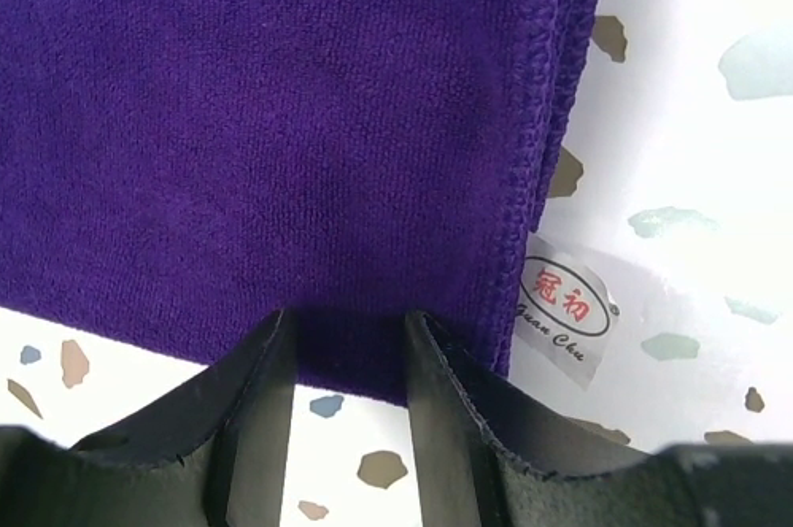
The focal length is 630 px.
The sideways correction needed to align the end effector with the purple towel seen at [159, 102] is four centimetres left.
